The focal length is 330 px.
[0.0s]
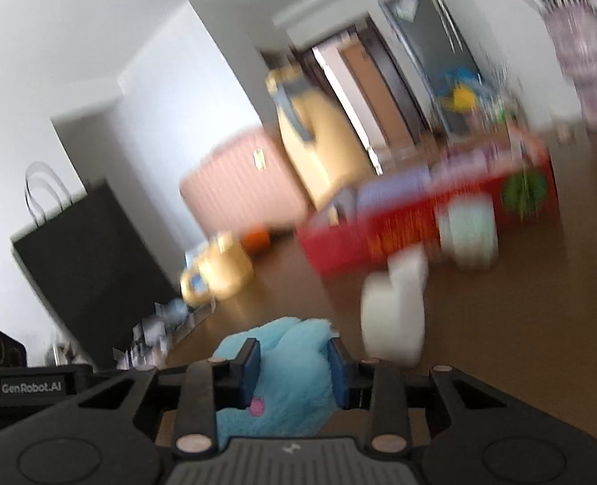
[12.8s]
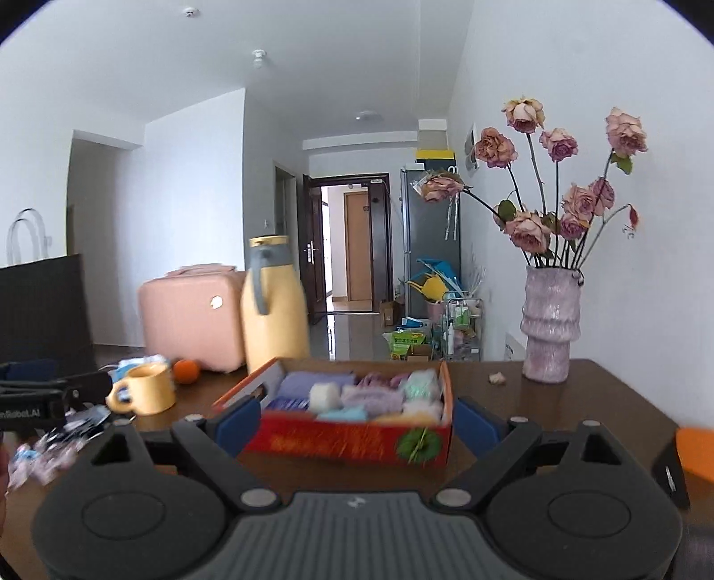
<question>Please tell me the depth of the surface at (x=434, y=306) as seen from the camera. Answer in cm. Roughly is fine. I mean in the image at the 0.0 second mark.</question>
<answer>27</answer>
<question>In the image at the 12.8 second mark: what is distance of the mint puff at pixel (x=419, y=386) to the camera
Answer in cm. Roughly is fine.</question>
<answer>50</answer>
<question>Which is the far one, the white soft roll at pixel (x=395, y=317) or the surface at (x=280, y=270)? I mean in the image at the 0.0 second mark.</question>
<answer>surface at (x=280, y=270)</answer>
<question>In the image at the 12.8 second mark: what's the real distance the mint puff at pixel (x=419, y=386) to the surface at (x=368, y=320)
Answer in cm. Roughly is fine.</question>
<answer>412</answer>
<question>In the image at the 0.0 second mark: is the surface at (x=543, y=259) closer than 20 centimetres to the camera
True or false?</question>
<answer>false</answer>
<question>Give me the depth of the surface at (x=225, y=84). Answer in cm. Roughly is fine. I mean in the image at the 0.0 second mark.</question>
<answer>273</answer>
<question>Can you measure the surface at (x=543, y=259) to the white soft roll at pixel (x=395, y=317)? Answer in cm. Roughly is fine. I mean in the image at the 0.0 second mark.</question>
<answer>16</answer>
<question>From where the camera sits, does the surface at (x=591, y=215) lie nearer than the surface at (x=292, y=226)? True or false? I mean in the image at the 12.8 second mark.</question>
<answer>true</answer>
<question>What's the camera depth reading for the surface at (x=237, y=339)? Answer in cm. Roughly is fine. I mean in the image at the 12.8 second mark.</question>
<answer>70</answer>
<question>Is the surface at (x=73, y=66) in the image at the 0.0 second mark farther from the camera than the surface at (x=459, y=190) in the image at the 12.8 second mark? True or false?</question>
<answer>true</answer>
